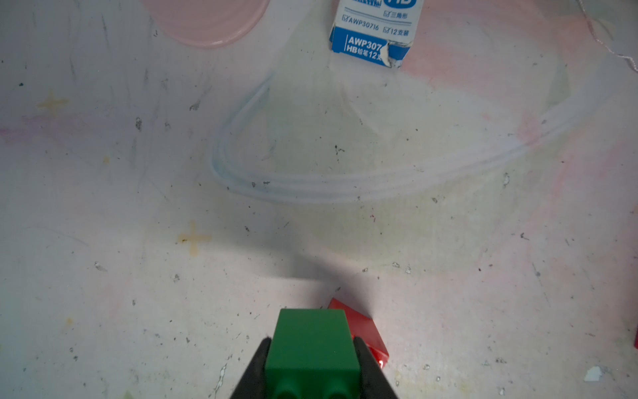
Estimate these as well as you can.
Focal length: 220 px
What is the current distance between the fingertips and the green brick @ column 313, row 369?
0.029 m
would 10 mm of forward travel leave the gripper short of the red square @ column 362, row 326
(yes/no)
yes
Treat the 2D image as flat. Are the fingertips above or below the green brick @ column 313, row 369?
above
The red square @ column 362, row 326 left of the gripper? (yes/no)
no
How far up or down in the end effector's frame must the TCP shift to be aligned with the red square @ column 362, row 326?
0.035 m down
